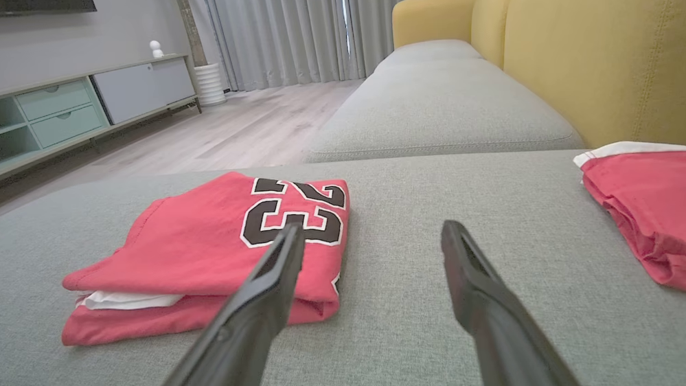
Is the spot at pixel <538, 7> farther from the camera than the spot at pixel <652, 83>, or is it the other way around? spot at pixel <538, 7>
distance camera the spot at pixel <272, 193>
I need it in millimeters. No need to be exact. 279
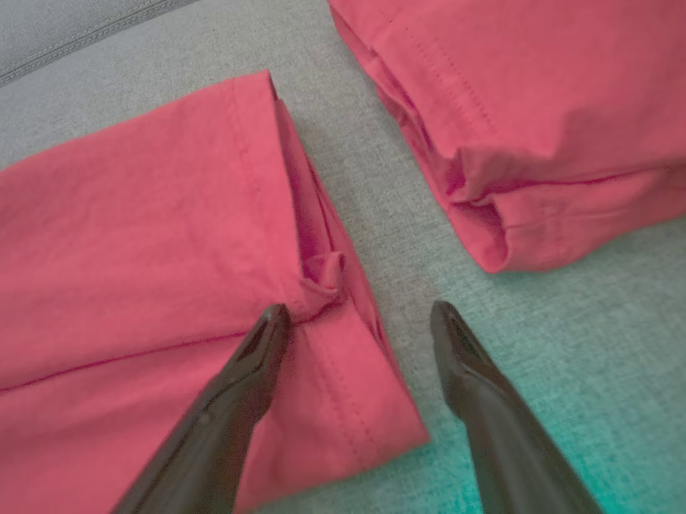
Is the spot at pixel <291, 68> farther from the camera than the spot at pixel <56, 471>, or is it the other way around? spot at pixel <291, 68>
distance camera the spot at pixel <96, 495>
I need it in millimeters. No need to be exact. 88
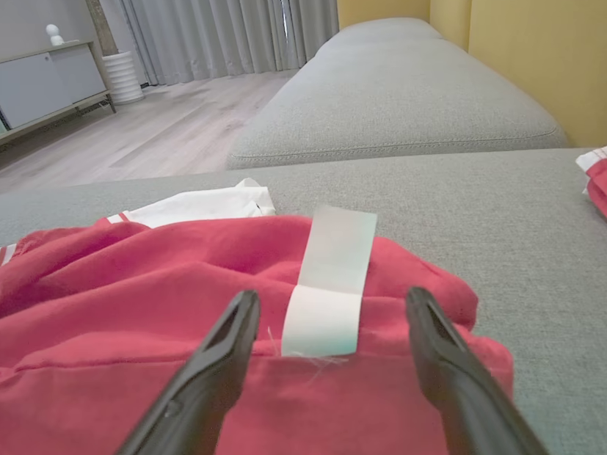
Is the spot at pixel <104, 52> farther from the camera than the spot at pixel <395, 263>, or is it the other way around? spot at pixel <104, 52>
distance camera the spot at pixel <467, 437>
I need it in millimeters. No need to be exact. 61
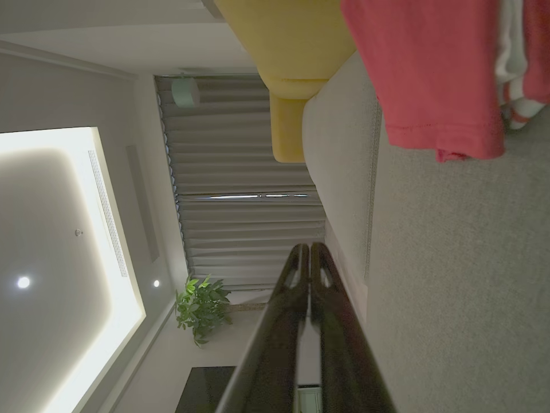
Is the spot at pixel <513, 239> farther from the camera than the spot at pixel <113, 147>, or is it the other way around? spot at pixel <113, 147>
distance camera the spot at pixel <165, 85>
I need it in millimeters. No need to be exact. 3523
